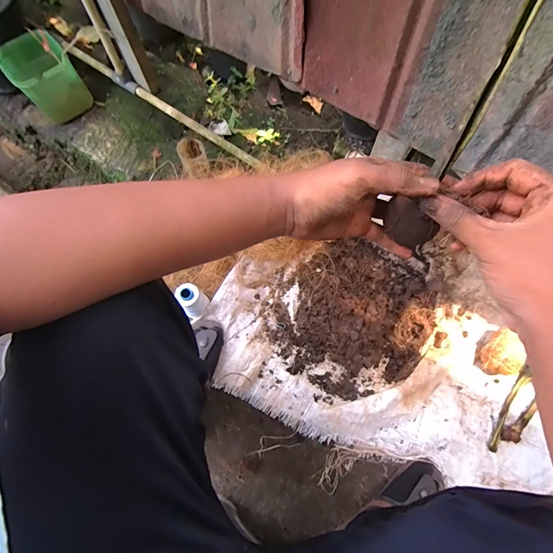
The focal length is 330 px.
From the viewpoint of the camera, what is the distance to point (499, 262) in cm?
22.9

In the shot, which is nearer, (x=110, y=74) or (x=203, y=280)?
(x=203, y=280)

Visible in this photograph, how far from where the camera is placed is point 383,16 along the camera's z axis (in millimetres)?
504

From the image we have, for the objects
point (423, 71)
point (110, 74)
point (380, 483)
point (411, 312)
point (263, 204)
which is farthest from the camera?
point (110, 74)

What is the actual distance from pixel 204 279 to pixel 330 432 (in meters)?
0.43

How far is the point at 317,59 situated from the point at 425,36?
0.672ft

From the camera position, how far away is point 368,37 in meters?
0.54

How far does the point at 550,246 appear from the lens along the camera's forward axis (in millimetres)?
213

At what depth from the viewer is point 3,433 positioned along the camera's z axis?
29.3cm

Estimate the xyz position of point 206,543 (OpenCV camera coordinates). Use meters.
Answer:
(-0.072, 0.279, 0.345)

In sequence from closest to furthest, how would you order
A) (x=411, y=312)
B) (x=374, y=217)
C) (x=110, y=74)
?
1. (x=374, y=217)
2. (x=411, y=312)
3. (x=110, y=74)

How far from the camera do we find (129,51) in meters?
0.82

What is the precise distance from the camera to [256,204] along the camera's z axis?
0.28m

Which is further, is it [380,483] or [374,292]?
[374,292]

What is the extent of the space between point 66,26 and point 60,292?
1.23m

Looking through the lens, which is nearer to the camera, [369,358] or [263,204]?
[263,204]

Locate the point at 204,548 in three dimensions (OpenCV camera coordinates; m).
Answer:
(-0.075, 0.283, 0.344)

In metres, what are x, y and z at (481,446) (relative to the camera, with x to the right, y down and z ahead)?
(0.423, 0.350, 0.659)

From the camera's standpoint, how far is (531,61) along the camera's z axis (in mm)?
433

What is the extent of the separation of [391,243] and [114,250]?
260 mm

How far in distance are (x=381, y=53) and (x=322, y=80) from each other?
0.13m

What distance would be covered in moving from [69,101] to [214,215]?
94.4cm

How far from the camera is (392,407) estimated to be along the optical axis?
0.68 metres
